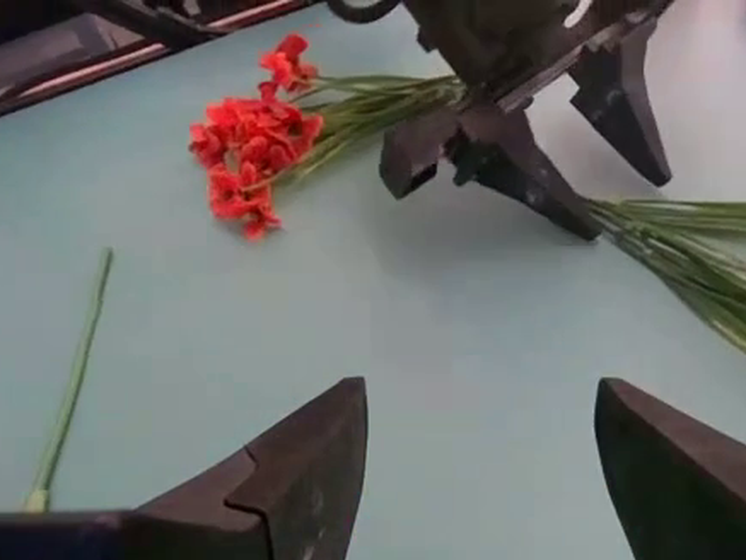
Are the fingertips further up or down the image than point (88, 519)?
up

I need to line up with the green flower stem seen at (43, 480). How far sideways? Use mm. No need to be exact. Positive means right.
-189

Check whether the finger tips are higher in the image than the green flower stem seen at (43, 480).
yes

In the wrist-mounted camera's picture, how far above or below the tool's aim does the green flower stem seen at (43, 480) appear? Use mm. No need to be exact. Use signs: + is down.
+104

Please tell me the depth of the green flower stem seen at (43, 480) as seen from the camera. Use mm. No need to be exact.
248

